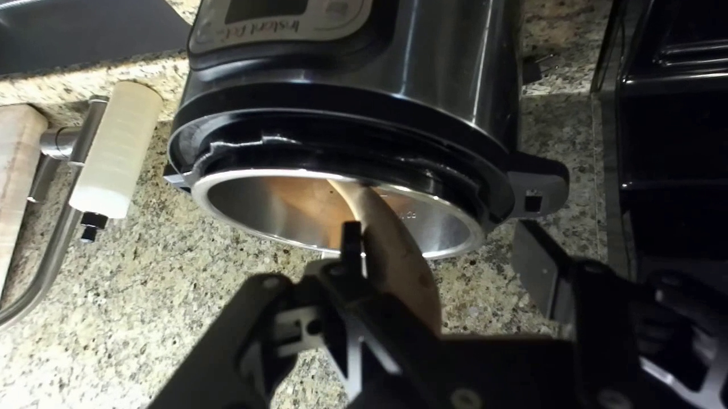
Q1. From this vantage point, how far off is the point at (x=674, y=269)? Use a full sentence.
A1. The estimated depth of the point at (x=674, y=269) from the camera is 26.9 centimeters.

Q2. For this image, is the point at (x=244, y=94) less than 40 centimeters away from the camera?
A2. Yes.

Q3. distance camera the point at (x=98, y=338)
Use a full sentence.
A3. The range from the camera to the point at (x=98, y=338) is 54.8 centimeters.

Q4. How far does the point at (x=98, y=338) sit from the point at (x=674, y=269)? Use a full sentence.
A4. The vector from the point at (x=674, y=269) to the point at (x=98, y=338) has a length of 63.1 centimeters.

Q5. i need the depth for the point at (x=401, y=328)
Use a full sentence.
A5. The point at (x=401, y=328) appears at a camera distance of 9.0 centimeters.

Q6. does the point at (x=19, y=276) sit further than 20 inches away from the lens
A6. Yes.

